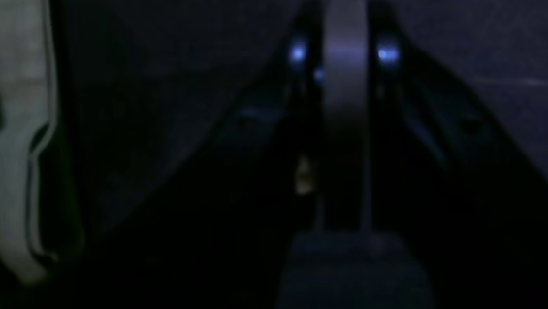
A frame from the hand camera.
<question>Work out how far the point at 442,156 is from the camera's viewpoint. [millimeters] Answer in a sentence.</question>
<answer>The distance between the lens and the point at 442,156 is 73 mm.</answer>
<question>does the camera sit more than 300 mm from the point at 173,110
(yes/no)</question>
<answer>No</answer>
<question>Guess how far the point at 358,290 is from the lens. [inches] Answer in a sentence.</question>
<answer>The point at 358,290 appears at a camera distance of 7.8 in.</answer>
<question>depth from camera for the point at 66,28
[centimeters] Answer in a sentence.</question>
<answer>The distance between the lens and the point at 66,28 is 18.6 cm.</answer>
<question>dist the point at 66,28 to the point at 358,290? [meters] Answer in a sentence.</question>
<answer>Between the point at 66,28 and the point at 358,290, the distance is 0.135 m.</answer>
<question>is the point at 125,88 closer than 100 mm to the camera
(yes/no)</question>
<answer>No</answer>
